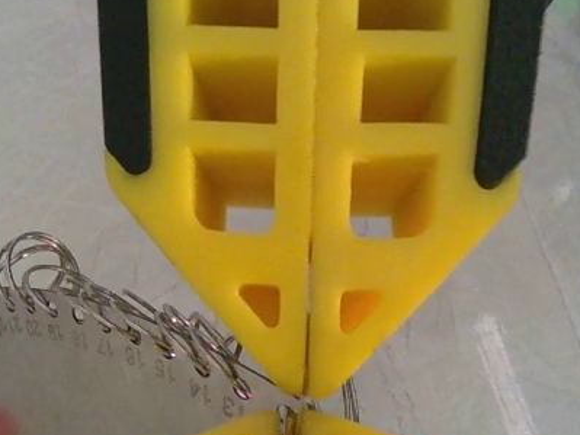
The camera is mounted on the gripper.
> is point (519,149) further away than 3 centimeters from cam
yes
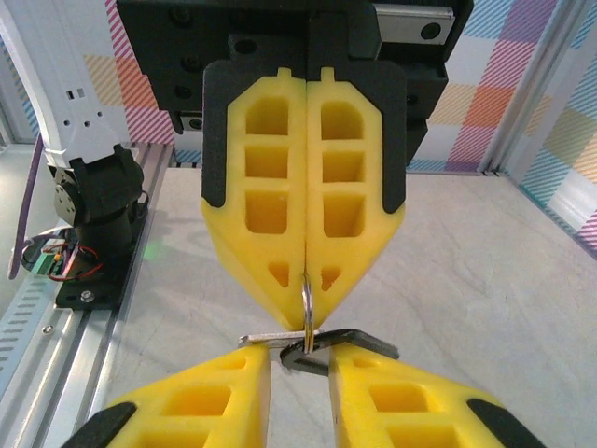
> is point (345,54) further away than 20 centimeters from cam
no
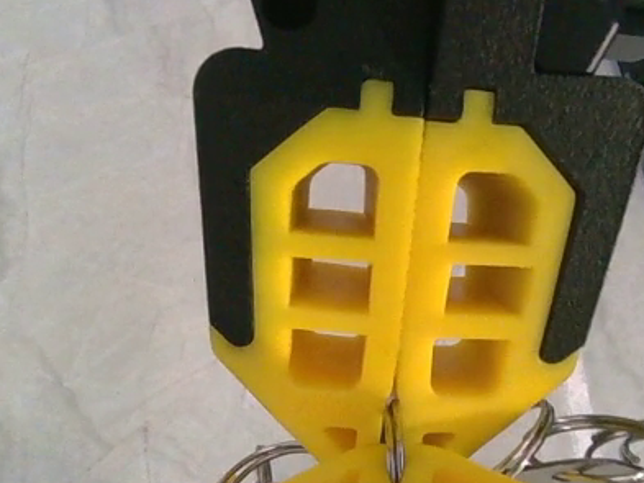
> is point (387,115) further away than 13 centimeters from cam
no
